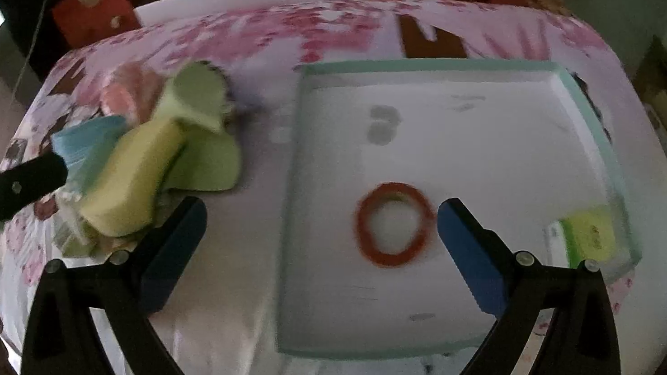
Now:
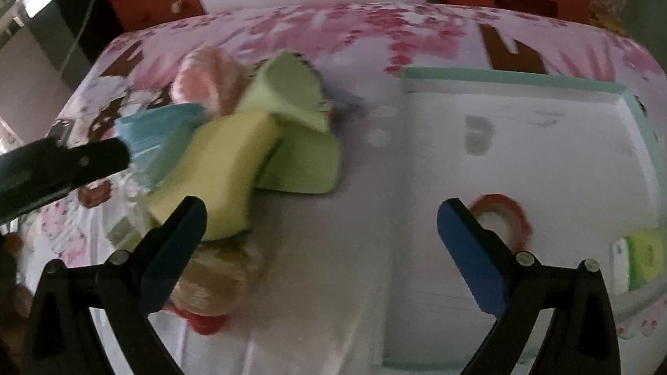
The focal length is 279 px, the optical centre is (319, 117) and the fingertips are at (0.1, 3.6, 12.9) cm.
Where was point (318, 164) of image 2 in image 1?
[221, 163]
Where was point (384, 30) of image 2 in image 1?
[299, 30]
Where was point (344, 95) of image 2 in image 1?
[248, 97]
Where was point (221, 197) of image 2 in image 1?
[128, 197]
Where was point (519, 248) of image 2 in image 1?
[423, 236]
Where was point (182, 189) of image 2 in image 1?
[101, 193]
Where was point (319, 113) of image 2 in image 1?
[219, 115]
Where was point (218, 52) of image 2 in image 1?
[138, 65]
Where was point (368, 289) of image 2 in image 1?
[269, 280]
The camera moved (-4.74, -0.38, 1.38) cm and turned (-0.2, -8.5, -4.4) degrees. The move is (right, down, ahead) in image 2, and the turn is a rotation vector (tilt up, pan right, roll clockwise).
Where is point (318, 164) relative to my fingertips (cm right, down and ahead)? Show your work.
Match in image 1: (221, 163)
Lens distortion: too large to triangulate
Estimated depth: about 20.2 cm
Right of the camera = (x - centre x) * depth / focal length = (318 - 319) * 20.2 / 279 = -0.1 cm
Down from the camera = (y - centre y) * depth / focal length = (164 - 117) * 20.2 / 279 = 3.4 cm
From the fingertips = (right, down, depth) - fingertips = (-0.1, 3.4, 20.2) - (0.1, 3.6, 12.9) = (-0.2, -0.2, 7.3) cm
Between the fingers? no
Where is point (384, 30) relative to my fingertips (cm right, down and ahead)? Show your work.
Match in image 1: (299, 30)
Lens distortion: too large to triangulate
Estimated depth: about 32.8 cm
Right of the camera: about 8.1 cm
Down from the camera: about -10.8 cm
From the fingertips = (right, down, depth) - fingertips = (8.1, -10.8, 32.8) - (0.1, 3.6, 12.9) = (8.0, -14.4, 19.9) cm
Between the fingers? no
